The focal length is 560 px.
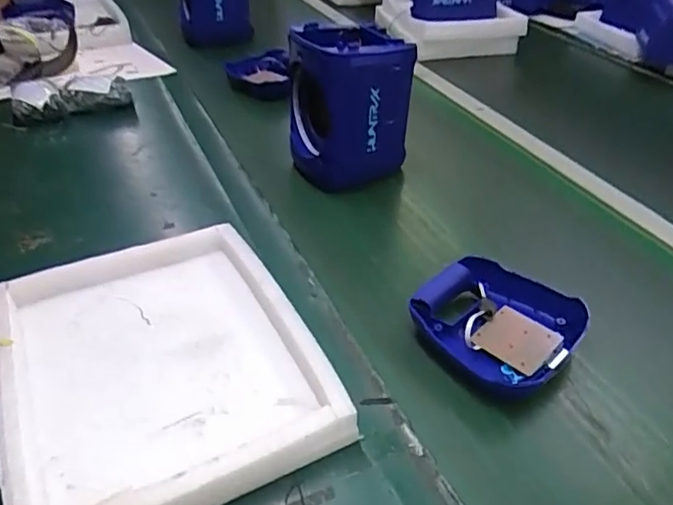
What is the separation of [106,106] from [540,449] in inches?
39.50

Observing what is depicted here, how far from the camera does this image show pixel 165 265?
706 mm

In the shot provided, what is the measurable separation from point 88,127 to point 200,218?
1.518 feet

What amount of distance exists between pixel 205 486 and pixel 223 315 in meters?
0.215

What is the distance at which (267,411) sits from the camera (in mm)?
531

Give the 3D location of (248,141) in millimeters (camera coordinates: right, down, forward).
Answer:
(-182, -231, 1191)

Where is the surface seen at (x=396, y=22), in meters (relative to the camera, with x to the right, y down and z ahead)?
(0.168, -0.638, 1.579)

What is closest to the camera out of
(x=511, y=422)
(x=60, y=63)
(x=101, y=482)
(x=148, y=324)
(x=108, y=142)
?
(x=101, y=482)

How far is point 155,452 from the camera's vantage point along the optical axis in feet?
1.653

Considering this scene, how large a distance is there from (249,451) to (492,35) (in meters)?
1.364

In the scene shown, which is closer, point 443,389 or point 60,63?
point 443,389

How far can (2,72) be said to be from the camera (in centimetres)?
127.6

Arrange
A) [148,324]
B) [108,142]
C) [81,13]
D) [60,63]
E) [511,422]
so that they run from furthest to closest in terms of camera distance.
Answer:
1. [81,13]
2. [60,63]
3. [108,142]
4. [148,324]
5. [511,422]

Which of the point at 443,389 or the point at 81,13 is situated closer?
the point at 443,389

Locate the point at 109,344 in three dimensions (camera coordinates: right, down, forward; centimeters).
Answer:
(-24.1, 9.8, 60.7)

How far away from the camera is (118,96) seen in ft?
3.713

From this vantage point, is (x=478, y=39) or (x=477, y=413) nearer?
(x=477, y=413)

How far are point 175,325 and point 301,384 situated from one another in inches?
6.47

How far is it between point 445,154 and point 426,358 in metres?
0.612

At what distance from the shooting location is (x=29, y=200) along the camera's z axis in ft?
2.991

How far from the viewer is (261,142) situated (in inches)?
45.34

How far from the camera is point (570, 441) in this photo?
0.539m

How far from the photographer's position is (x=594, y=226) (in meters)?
0.878
